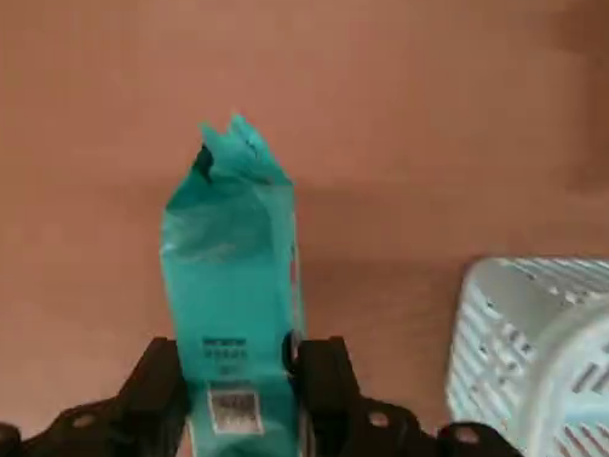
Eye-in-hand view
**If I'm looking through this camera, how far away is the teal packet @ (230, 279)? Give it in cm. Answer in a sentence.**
The teal packet @ (230, 279) appears at a camera distance of 10.8 cm.

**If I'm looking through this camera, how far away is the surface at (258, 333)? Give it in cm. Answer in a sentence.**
The surface at (258, 333) appears at a camera distance of 11.4 cm.

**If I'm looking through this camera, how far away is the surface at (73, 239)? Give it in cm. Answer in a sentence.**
The surface at (73, 239) appears at a camera distance of 39.9 cm.

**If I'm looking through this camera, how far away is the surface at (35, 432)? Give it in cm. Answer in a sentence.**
The surface at (35, 432) appears at a camera distance of 44.6 cm.

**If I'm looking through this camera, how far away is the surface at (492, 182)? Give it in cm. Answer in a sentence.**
The surface at (492, 182) appears at a camera distance of 43.1 cm.

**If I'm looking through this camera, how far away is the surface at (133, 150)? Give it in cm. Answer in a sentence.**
The surface at (133, 150) appears at a camera distance of 38.4 cm.

